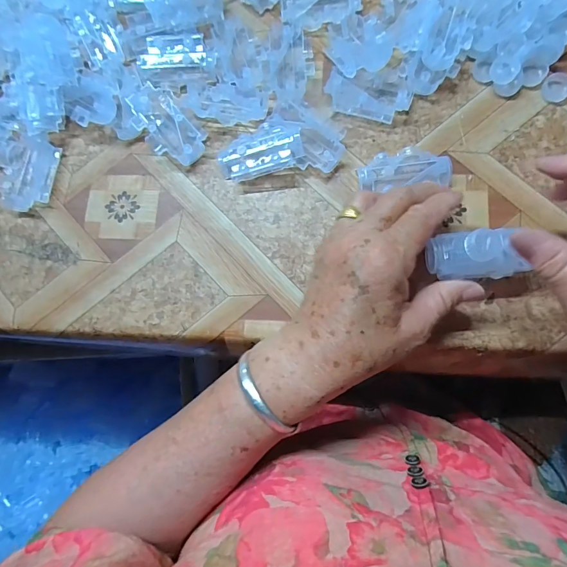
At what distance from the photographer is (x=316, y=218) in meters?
0.296

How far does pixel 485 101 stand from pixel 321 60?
13.9 centimetres

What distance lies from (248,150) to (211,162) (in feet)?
0.128

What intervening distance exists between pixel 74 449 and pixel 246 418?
19.95 inches

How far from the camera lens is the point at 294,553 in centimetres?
19.3

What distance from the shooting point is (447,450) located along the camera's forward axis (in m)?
0.284

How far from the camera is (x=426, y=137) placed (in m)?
0.298

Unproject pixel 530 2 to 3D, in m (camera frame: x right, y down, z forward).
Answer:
(0.194, -0.220, 0.291)

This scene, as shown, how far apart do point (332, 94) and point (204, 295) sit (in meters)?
0.195

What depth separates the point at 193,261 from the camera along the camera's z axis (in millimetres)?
300

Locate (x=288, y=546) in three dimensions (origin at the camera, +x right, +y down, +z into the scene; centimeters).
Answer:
(0.3, 13.9, 19.7)

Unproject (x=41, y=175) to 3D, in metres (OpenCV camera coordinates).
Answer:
(-0.209, -0.093, 0.321)

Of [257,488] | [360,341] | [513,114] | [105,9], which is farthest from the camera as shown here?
[105,9]

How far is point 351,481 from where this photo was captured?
236 mm

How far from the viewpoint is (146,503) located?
0.747 ft

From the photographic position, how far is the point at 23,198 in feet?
1.042

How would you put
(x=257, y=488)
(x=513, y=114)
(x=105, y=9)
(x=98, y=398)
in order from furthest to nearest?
(x=98, y=398) → (x=105, y=9) → (x=513, y=114) → (x=257, y=488)

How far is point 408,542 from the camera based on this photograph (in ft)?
0.657

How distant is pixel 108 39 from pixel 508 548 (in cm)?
47.2

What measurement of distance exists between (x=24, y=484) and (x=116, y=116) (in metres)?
0.590

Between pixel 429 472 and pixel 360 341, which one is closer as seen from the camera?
pixel 360 341

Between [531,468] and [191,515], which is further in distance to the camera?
[531,468]

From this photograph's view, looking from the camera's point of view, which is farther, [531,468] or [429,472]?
[531,468]
